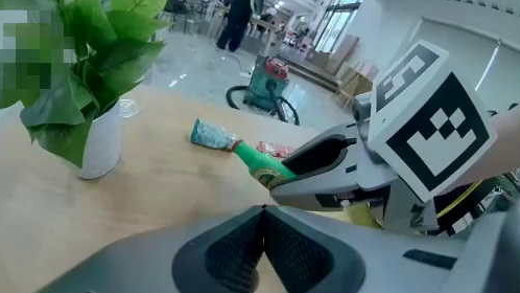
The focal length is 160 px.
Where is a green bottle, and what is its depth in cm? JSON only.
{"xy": [263, 166], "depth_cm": 18.3}
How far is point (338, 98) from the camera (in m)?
3.007
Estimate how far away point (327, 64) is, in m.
4.354
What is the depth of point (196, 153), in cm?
24.9
